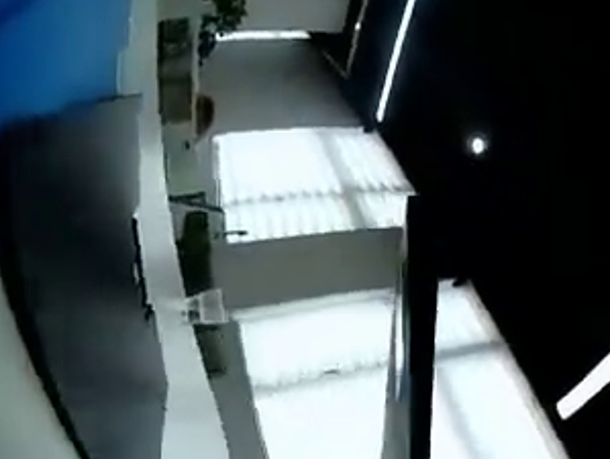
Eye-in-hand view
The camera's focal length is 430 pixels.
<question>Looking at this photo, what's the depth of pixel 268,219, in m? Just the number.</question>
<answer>3.782</answer>
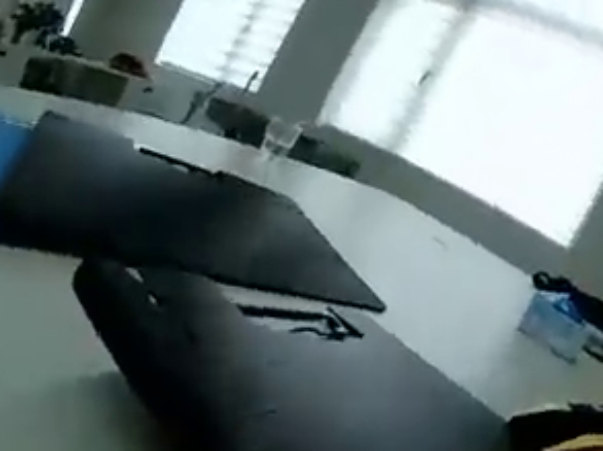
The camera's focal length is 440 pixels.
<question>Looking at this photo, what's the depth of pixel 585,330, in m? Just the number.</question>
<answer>0.521</answer>
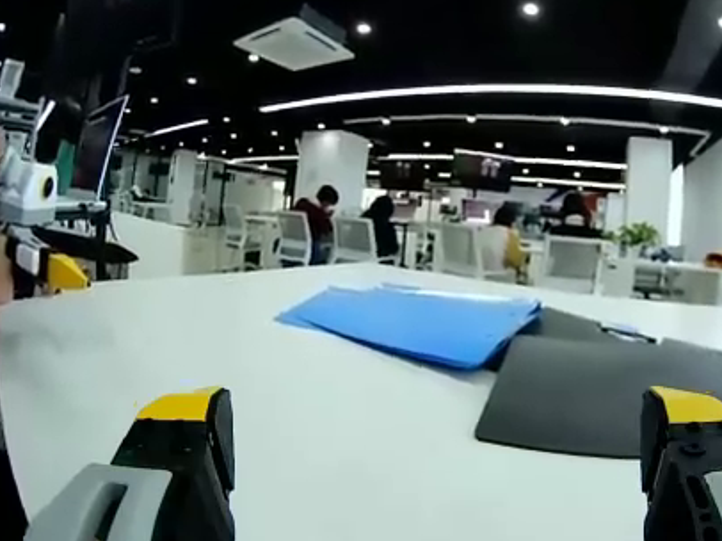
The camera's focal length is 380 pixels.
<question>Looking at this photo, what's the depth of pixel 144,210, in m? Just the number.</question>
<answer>6.070</answer>
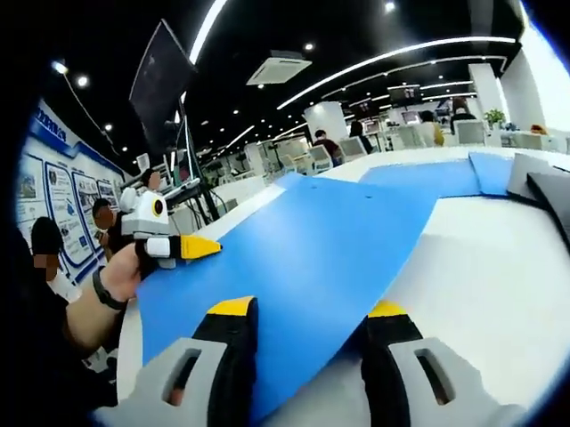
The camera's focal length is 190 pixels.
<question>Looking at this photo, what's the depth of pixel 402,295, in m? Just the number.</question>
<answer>0.126</answer>
